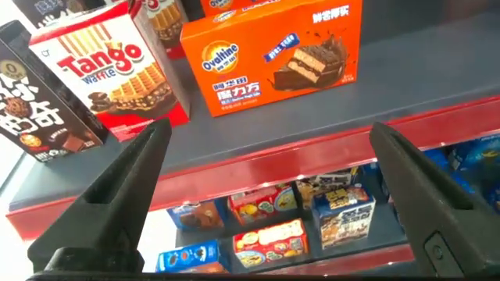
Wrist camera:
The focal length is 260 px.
Against the cracker box at <276, 242>, in depth from the camera, the orange cake box at <271, 51> is closer.
Along the image's vertical axis, the orange cake box at <271, 51> is displaced from the cracker box at <276, 242> in this direction: up.
